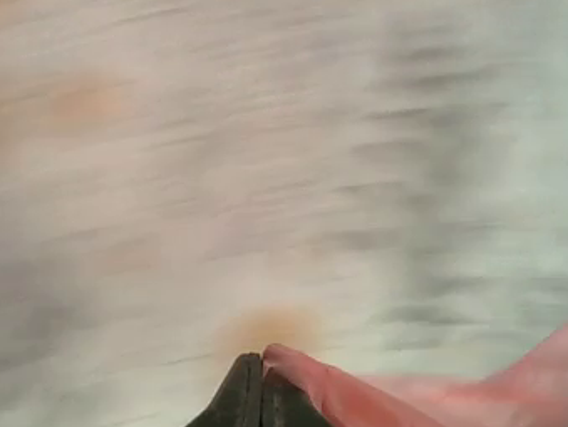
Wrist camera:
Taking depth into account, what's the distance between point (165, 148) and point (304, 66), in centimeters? I get 6.9 centimeters.
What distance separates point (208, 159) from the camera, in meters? Maybe 0.231 meters.
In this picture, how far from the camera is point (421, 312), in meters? Estimated at 0.319 meters.
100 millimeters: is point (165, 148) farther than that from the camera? Yes.
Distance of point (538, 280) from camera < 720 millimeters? Yes.
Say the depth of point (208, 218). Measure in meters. 0.233 meters or so.
